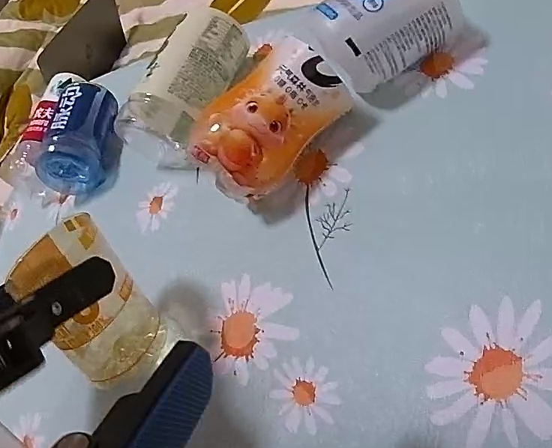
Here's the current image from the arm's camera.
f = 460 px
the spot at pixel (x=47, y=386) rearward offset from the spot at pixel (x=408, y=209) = 4.2 in
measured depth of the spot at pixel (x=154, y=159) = 14.4 in
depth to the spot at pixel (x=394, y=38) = 9.0 in
